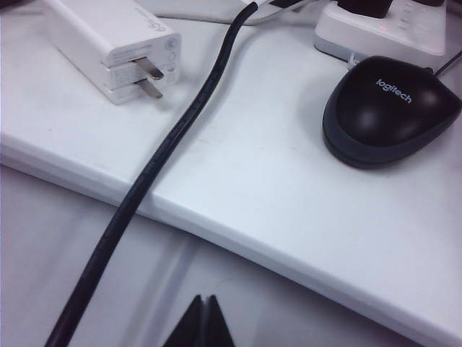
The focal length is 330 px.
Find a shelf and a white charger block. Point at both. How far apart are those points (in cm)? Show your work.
Shelf: pixel (289, 210), depth: about 15.0 cm
White charger block: pixel (116, 43), depth: about 15.4 cm
Gap across the image: about 11.1 cm
Depth gap = 15.4 - 15.0 = 0.4 cm
Distance = sqrt(gap across the image^2 + depth gap^2) = sqrt(11.1^2 + 0.4^2) = 11.1 cm
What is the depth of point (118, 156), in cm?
15.1
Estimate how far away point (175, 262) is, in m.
0.148
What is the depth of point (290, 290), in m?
0.149
